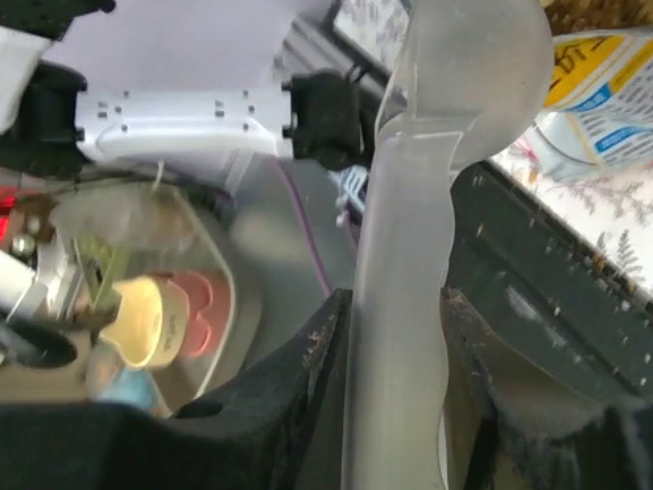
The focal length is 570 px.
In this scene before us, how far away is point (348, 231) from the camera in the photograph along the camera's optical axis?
0.700m

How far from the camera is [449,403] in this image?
0.352 ft

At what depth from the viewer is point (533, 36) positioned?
143 millimetres

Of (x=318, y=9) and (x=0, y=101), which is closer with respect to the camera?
(x=0, y=101)

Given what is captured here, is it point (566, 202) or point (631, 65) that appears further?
point (566, 202)

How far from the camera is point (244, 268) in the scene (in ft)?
2.760

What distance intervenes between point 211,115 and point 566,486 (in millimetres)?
537

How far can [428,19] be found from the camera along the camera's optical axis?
13.8 cm

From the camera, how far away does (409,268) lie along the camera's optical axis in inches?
5.16

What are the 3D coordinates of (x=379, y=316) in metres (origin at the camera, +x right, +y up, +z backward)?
(0.012, -0.016, -0.129)

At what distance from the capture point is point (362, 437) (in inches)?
4.80

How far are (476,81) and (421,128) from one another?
0.020m

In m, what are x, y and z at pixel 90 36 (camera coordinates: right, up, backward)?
(-0.295, 0.264, -0.750)

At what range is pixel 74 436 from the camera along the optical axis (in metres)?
0.035

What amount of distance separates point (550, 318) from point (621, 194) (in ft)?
0.402

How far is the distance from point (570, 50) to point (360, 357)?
0.728 feet

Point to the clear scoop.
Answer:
[455, 48]

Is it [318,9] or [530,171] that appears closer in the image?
[530,171]
